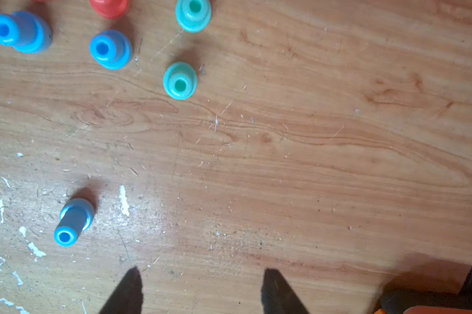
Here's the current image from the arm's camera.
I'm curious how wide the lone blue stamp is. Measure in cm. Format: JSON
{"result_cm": 2.3}

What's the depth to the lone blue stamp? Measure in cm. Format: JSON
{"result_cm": 21.2}

